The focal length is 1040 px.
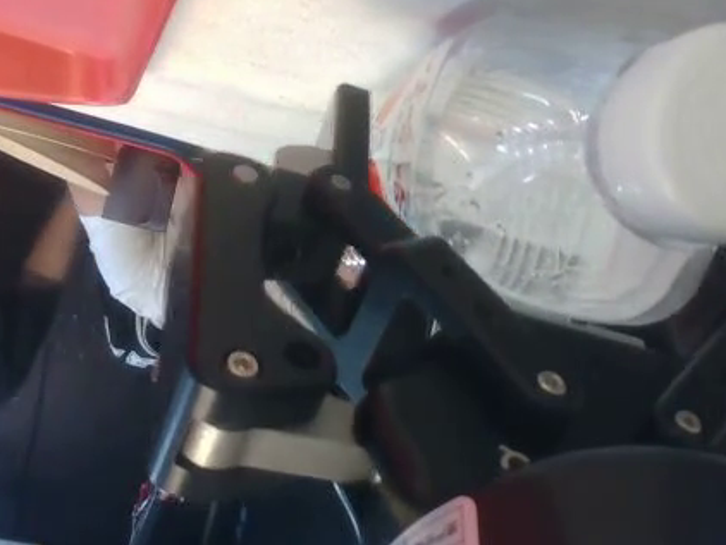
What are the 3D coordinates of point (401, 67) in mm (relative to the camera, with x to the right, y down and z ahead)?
(12, -64, 330)

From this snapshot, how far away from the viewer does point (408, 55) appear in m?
0.31

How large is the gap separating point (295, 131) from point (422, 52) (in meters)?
0.23

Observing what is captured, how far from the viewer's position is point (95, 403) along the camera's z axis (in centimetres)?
379.1

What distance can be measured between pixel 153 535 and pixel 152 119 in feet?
10.78

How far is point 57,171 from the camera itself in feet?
4.15

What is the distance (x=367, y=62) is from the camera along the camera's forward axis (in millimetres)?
335

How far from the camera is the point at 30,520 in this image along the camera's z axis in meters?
3.87

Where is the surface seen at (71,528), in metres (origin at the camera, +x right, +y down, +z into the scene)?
(-1.075, 0.948, 3.898)

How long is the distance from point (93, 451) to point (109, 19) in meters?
3.67

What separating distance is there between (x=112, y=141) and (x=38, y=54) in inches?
34.08

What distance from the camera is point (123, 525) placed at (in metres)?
3.91

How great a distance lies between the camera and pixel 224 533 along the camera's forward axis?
4140 millimetres

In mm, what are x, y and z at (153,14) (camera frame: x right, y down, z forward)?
(-56, -69, 285)

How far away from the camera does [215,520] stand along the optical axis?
4.12 metres

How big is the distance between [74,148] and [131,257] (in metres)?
0.68

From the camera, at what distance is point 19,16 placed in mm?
399

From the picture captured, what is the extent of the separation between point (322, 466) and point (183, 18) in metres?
0.23
